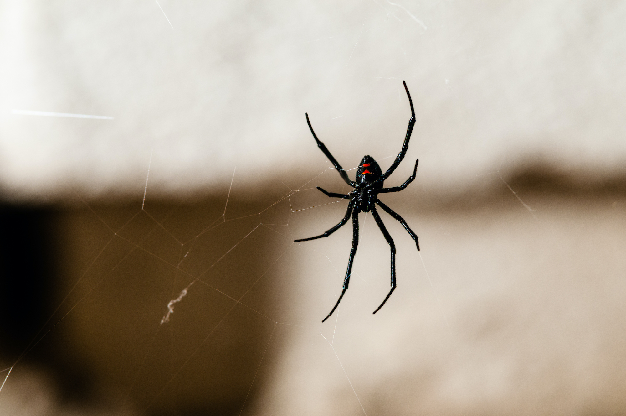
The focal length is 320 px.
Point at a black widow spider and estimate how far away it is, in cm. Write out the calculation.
Pixel: (368, 201)
Edge pixels: (325, 319), (402, 80)
Apparent size = √((402 − 325)² + (319 − 80)²) = 251 px
Physical size ≈ 4.0 cm
Depth = focal length × physical size ÷ apparent size = 320 × 4.0 ÷ 251 = 5.1 cm
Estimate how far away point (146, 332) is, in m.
0.068
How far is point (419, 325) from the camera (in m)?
0.075
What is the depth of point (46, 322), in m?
0.066
